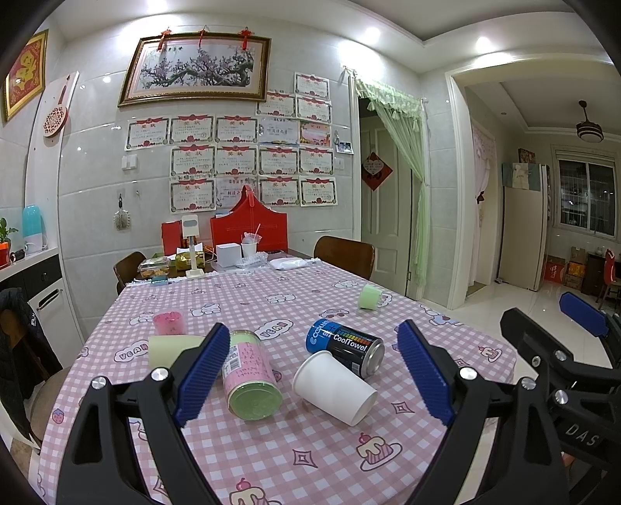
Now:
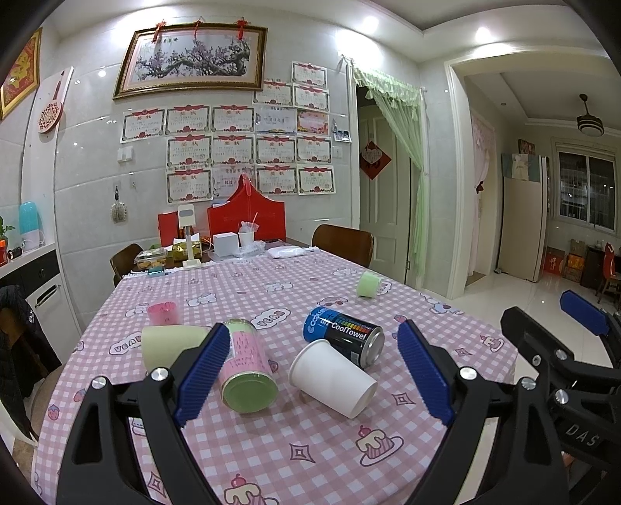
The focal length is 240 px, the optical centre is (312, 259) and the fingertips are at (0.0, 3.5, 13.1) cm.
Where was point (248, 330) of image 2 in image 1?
[252, 341]
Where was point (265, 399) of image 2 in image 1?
[269, 407]
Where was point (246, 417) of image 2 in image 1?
[251, 424]
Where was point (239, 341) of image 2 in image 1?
[244, 352]
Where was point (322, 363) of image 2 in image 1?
[324, 373]
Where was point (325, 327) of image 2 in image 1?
[327, 339]
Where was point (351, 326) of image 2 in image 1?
[353, 337]
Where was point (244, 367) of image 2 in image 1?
[250, 377]
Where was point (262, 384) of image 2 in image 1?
[267, 393]
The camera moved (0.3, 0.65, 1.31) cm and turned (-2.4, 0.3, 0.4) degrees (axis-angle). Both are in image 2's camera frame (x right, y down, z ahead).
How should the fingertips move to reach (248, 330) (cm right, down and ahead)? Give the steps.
In image 1: (252, 341)
Lens distortion: small
With the camera's turn undone = (252, 341) rotated by (2.4, -0.3, -0.4) degrees = (252, 330)
Parallax in x = 252 − 248 = 4 px, too small to triangulate
Depth by eye ≈ 31.6 cm
Right of the camera ≈ -9.0 cm
Down from the camera ≈ 9.9 cm
From the fingertips = (right, down, depth) − fingertips = (-9.0, 9.9, 31.6) − (0.0, 3.5, 13.1) = (-9.0, 6.4, 18.5) cm
Between the fingers? no
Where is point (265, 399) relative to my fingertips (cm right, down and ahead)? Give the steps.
In image 1: (269, 407)
Lens distortion: too large to triangulate
Depth by eye ≈ 23.7 cm
Right of the camera ≈ -5.4 cm
Down from the camera ≈ 16.0 cm
From the fingertips = (right, down, depth) − fingertips = (-5.4, 16.0, 23.7) − (0.0, 3.5, 13.1) = (-5.4, 12.5, 10.6) cm
Between the fingers? no
